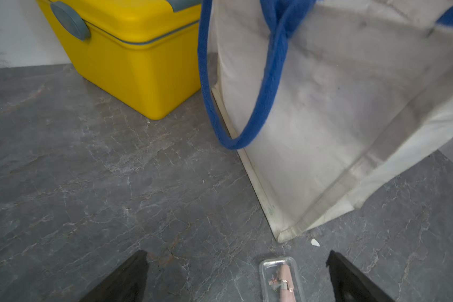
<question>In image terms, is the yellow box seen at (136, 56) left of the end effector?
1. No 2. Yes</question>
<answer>2.</answer>
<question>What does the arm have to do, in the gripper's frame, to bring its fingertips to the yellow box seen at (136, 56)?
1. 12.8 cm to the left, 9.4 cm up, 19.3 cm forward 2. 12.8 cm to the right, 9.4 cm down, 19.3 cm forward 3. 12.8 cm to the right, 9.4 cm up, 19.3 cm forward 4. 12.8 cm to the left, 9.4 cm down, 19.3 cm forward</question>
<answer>1.</answer>
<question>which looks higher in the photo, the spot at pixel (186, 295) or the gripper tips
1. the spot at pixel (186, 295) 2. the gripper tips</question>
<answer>2.</answer>
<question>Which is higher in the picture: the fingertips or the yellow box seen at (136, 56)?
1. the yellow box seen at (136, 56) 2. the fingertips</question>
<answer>1.</answer>
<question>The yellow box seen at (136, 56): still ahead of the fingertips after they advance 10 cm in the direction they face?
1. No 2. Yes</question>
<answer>2.</answer>
